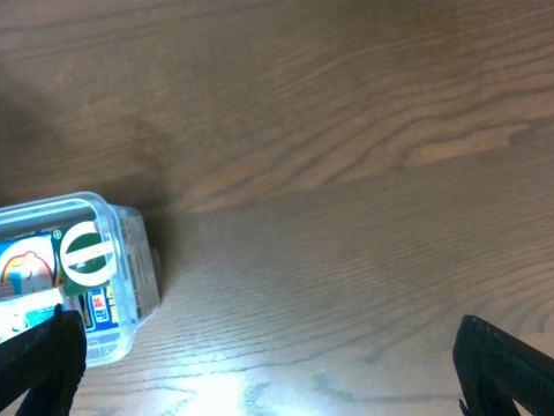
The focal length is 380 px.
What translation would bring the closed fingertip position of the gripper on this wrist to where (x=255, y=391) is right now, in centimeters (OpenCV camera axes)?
(-1.9, 14.8, 27.8)

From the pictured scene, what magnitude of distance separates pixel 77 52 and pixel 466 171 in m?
0.414

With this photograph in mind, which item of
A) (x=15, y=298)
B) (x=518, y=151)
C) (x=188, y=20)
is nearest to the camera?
(x=15, y=298)

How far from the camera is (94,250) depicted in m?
0.319

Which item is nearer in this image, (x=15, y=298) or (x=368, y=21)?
(x=15, y=298)

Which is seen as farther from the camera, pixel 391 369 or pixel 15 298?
pixel 391 369

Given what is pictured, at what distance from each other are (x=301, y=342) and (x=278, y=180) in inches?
6.34

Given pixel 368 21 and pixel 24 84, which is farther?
pixel 24 84

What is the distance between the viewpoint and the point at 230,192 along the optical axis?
1.232ft

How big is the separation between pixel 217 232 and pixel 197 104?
13.2 centimetres

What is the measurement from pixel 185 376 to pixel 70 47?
363 millimetres

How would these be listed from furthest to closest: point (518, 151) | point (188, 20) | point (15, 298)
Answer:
1. point (188, 20)
2. point (518, 151)
3. point (15, 298)

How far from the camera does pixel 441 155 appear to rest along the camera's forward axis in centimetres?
36.2

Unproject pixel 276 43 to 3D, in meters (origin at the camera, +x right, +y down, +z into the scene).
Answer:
(-0.001, -0.165, 0.374)

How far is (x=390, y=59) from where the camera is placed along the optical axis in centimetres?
36.6

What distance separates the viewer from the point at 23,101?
15.42 inches

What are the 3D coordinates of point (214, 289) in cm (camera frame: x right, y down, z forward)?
(-6.3, 8.2, 37.6)

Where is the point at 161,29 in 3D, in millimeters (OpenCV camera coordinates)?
(-120, -185, 382)

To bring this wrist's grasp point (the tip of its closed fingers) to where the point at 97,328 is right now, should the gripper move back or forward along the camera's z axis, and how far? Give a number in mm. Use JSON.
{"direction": "forward", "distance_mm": 228}

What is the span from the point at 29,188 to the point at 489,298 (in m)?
0.479

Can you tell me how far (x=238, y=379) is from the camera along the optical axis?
374 millimetres

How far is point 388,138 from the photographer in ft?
1.199

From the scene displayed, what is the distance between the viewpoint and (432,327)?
0.361m

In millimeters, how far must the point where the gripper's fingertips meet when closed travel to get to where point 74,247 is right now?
286

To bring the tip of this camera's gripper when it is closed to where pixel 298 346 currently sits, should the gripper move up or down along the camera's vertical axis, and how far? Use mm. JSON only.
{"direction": "down", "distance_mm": 101}

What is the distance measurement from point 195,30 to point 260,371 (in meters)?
0.351

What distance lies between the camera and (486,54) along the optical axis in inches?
14.17
